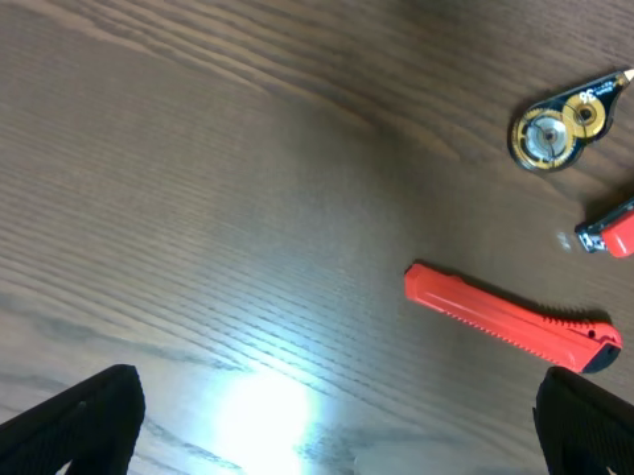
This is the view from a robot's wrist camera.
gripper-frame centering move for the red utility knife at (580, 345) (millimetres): 161 to the right, then 113 down
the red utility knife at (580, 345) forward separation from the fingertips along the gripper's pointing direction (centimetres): 14.9
